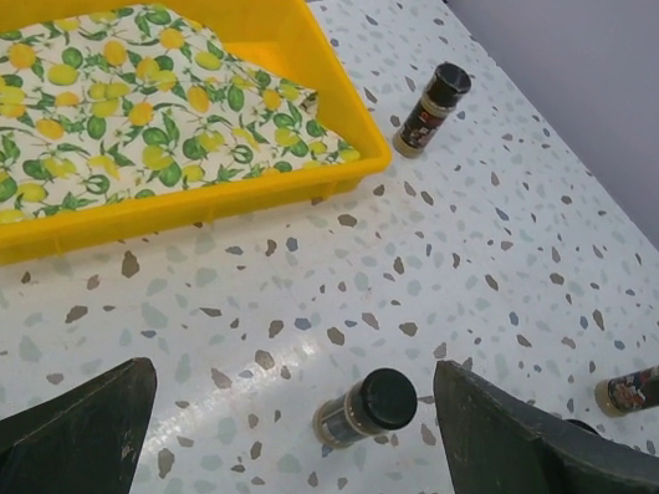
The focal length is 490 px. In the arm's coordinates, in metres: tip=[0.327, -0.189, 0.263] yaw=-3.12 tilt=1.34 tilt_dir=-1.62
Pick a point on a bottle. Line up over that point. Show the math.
Bottle: pixel (449, 86)
Going straight down, the gripper lands at: (206, 472)
Gap right in the picture: about 0.192 m
Gap up in the picture: about 0.357 m
Picture right, in the arm's axes = (cos(yaw), sin(yaw)) = (cos(-3.12), sin(-3.12)) = (-1.000, -0.022)
Picture up, in the arm's axes = (-sin(yaw), cos(yaw)) = (0.022, -1.000)
Move = gap right * picture right + gap up * picture up = 0.192 * (-1.000, -0.022) + 0.357 * (0.022, -1.000) = (-0.184, -0.361) m
Goal = tip + move = (0.327, -0.189) + (-0.184, -0.361) = (0.143, -0.550) m
Distance to move = sqrt((-0.184)^2 + (-0.361)^2) = 0.405 m
Lined up before moving (within 0.02 m)? 0.405 >= 0.02, so no
